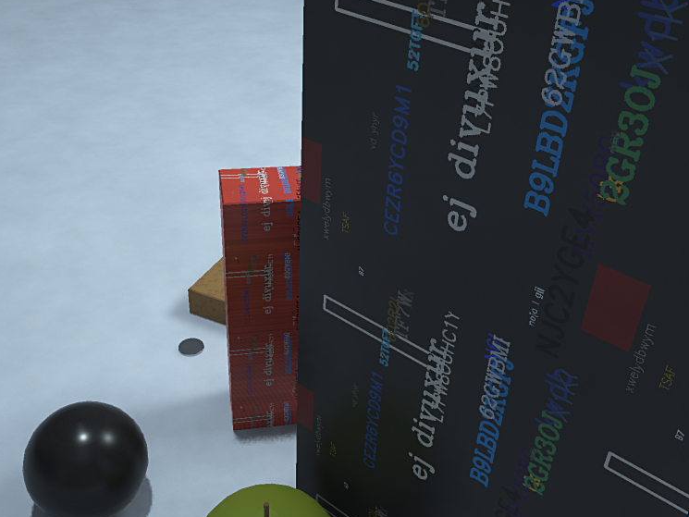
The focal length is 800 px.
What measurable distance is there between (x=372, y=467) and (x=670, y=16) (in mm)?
253

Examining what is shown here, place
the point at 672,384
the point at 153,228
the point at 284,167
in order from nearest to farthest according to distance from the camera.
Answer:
the point at 672,384
the point at 284,167
the point at 153,228

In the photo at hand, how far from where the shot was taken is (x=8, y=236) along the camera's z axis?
687mm

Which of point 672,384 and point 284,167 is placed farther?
point 284,167

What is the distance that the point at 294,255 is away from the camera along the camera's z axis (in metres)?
0.447

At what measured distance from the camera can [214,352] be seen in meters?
0.578

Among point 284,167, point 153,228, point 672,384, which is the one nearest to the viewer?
point 672,384

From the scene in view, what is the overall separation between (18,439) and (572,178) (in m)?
0.400

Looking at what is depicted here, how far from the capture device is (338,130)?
0.306 metres

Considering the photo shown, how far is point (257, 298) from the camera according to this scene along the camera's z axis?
1.507 feet

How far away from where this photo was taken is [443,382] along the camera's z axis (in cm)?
32.9

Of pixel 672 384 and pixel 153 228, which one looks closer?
pixel 672 384

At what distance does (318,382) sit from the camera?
38.7 cm

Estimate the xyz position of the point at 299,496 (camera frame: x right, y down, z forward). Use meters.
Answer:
(-0.023, 0.118, 0.399)

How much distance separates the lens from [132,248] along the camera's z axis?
0.681 metres

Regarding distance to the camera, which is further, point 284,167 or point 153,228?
point 153,228

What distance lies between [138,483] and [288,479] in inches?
3.62

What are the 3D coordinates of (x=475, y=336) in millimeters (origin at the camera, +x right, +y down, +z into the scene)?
(50, 30, 306)

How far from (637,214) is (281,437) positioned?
330mm

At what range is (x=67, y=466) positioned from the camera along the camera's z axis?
0.418 m

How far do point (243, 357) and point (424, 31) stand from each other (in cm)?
27.3

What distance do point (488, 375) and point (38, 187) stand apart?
575 mm

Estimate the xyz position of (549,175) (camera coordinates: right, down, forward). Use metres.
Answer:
(0.065, -0.027, 0.254)
